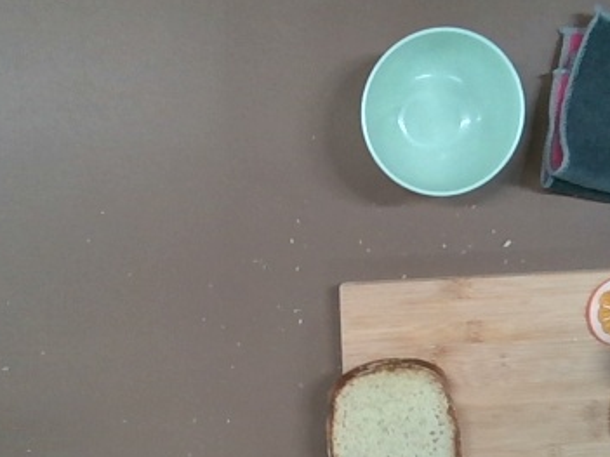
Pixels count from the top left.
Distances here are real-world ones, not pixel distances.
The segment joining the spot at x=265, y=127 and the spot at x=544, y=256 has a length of ten inches.
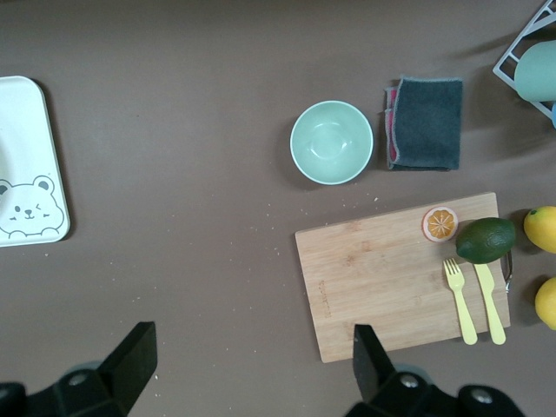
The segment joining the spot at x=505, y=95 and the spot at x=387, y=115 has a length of seven inches.
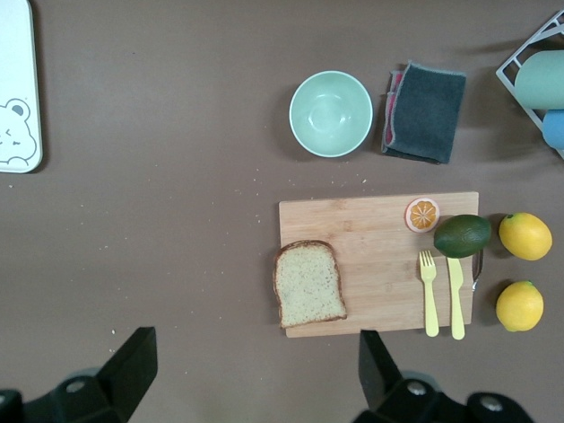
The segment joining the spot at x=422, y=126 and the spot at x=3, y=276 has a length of twenty-nine inches.
